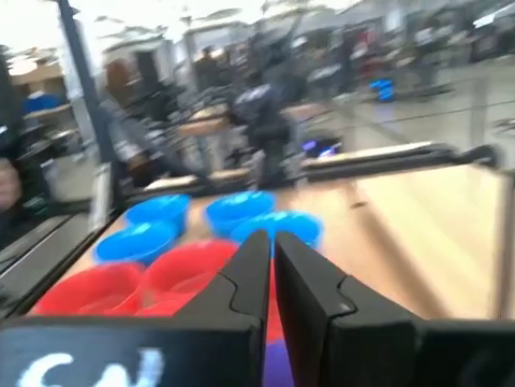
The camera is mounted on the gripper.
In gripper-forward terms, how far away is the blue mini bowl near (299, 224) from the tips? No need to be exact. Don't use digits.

thirty-five centimetres

